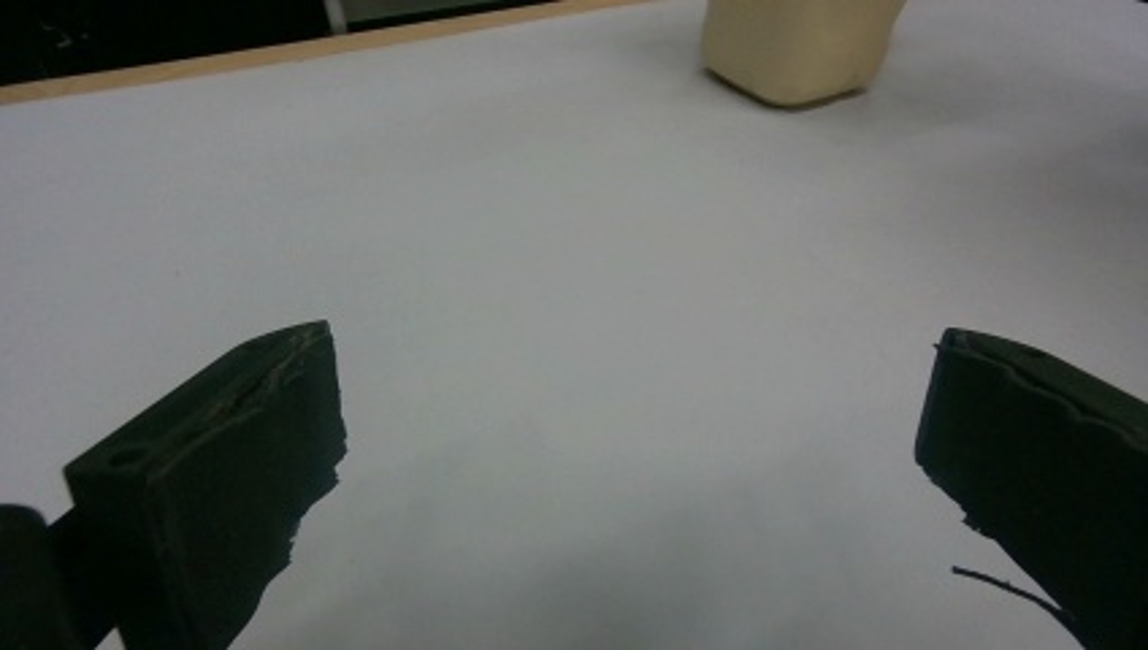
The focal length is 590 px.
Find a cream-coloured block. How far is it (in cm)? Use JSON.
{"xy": [794, 50], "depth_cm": 29.3}
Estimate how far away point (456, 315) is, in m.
0.20
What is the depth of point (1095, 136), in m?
0.30
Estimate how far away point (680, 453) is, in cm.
16.5
